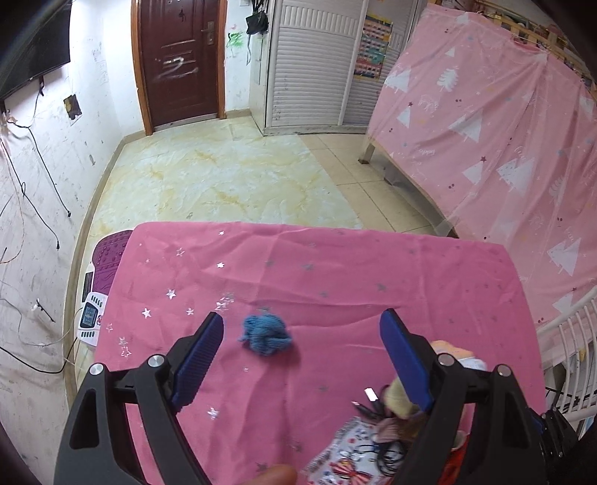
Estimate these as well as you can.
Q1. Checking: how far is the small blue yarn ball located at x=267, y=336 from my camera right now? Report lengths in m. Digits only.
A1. 0.161

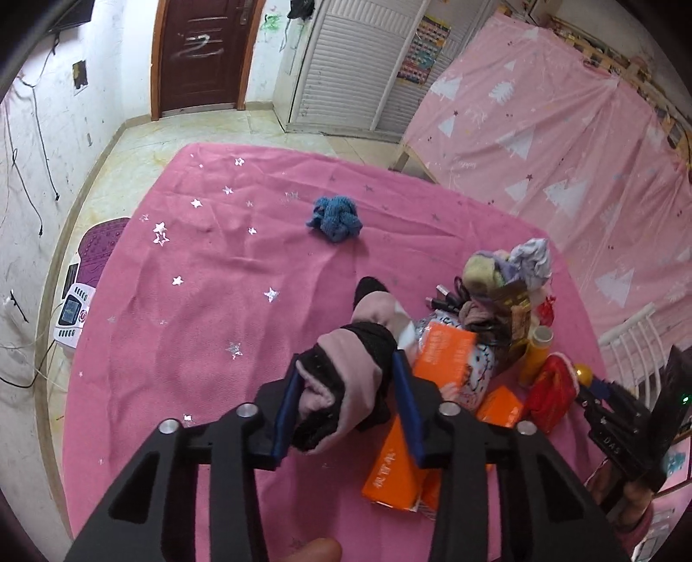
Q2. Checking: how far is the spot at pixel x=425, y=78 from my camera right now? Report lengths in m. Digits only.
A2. 1.687

